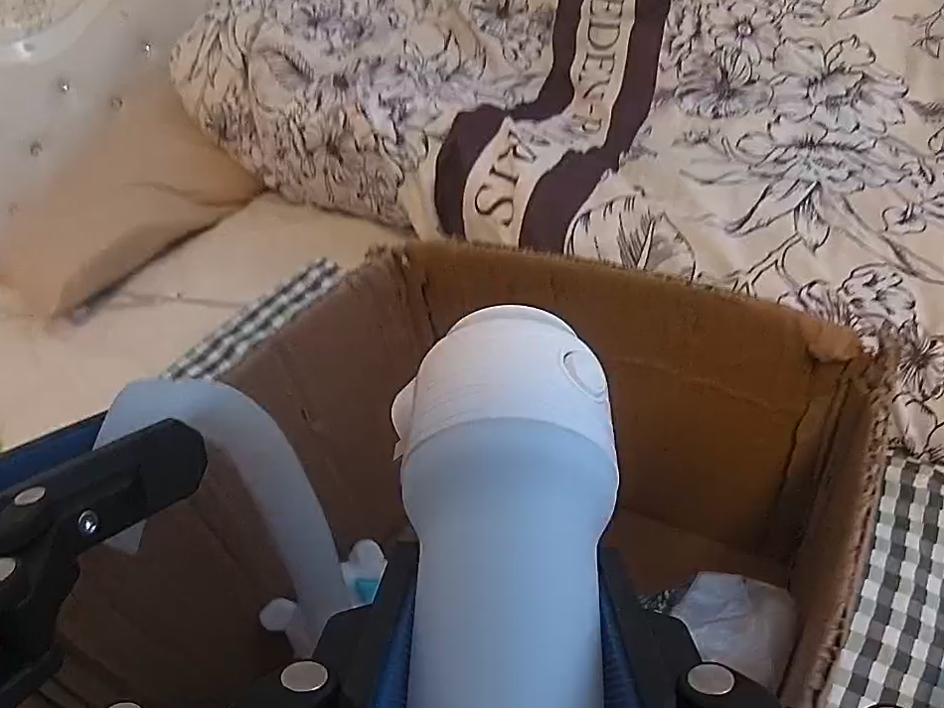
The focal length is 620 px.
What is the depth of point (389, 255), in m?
0.28
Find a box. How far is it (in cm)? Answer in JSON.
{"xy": [752, 411], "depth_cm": 23.0}
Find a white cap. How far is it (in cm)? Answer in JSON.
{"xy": [509, 361], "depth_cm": 11.6}
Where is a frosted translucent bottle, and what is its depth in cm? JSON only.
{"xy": [504, 420], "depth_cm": 10.5}
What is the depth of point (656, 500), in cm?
30.2
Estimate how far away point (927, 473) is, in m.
0.29
